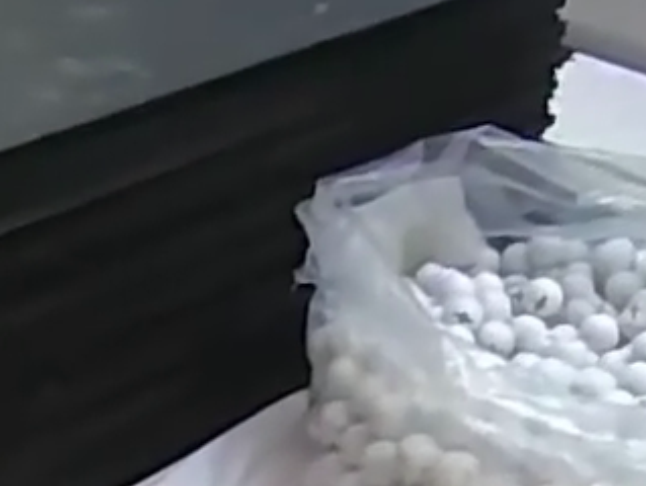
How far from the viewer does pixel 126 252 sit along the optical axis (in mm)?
521

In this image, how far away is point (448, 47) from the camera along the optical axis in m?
0.594

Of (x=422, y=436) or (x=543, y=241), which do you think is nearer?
(x=422, y=436)

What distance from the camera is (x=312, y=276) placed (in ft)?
1.663

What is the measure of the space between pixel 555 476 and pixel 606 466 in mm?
19

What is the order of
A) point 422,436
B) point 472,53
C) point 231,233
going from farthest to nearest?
point 472,53 > point 231,233 > point 422,436

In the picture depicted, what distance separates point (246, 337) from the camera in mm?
565

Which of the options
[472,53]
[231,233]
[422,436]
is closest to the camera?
[422,436]

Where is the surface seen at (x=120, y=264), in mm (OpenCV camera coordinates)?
(-78, 8, 522)

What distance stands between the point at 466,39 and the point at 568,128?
0.921 feet

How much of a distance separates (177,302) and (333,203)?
0.256 ft

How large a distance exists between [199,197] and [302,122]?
2.20 inches

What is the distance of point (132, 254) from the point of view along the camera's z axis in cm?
52.4

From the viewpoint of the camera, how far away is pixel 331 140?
1.867ft

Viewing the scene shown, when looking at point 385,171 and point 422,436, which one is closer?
point 422,436

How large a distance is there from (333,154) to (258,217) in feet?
0.146

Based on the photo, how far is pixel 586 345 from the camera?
1.698 feet

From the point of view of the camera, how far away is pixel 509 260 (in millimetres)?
596

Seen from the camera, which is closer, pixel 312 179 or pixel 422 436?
pixel 422 436

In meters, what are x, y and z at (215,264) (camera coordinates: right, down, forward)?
(-0.044, 0.009, 0.550)

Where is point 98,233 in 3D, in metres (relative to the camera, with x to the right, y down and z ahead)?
(-0.084, -0.003, 0.510)

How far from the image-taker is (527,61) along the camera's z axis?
65.9 cm
